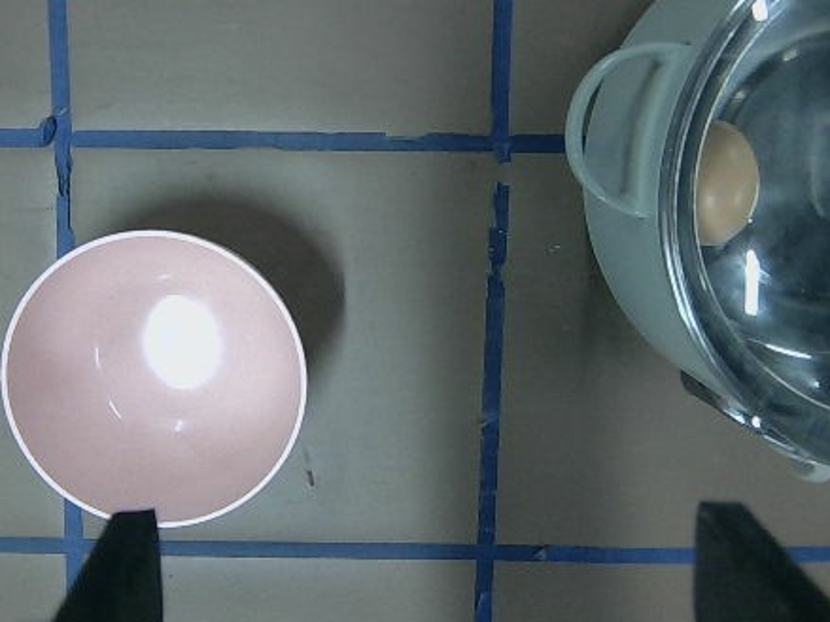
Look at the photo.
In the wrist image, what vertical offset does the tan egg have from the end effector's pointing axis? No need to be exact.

up by 5 cm

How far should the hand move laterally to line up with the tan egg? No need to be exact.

right by 16 cm

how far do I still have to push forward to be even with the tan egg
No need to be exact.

25 cm

